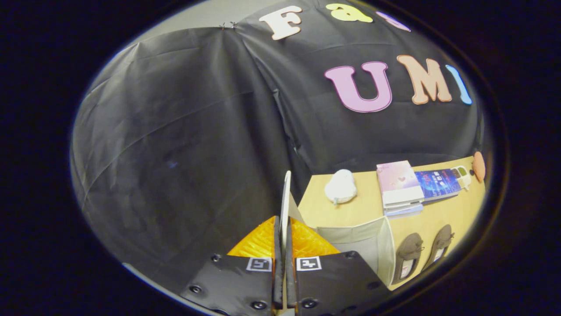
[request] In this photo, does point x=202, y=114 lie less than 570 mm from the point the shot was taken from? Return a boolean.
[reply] true
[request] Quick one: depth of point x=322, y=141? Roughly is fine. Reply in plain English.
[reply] 868 mm from the camera.
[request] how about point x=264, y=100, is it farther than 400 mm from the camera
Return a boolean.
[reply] true
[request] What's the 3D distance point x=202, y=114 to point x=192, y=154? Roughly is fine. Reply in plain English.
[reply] I'd say 162 mm.
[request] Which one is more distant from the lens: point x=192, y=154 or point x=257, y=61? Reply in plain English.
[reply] Probably point x=257, y=61.
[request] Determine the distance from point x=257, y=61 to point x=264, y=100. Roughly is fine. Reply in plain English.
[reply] They're about 302 mm apart.
